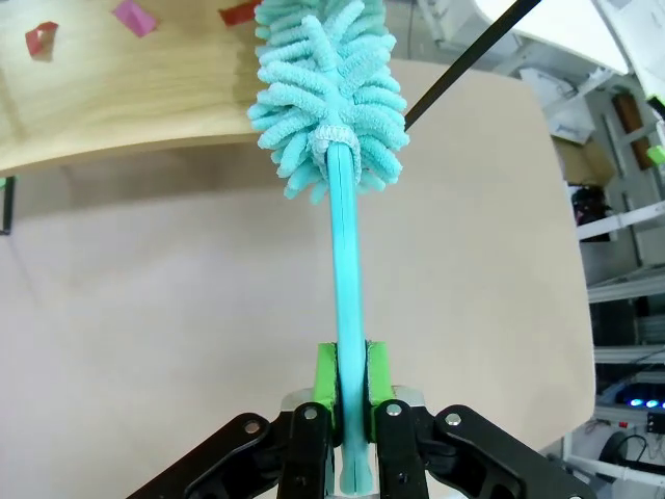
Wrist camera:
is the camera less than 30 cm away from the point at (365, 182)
yes
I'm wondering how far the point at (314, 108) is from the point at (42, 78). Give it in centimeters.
I'd say 24.3 cm.
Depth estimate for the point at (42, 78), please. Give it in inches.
The point at (42, 78) sits about 7.9 in away.
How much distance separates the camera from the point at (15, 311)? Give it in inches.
Roughly 11.8 in from the viewpoint.
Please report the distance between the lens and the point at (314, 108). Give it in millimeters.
135 mm from the camera.
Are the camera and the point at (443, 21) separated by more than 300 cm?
no
